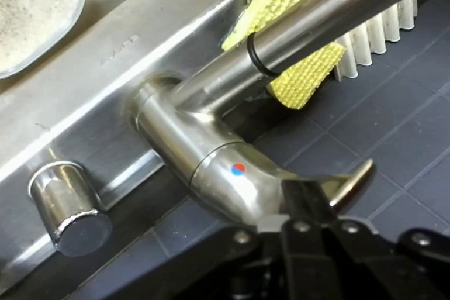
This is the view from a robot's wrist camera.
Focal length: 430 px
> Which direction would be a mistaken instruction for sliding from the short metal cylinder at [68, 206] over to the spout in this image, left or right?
left
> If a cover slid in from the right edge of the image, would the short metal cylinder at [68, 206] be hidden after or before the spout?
after
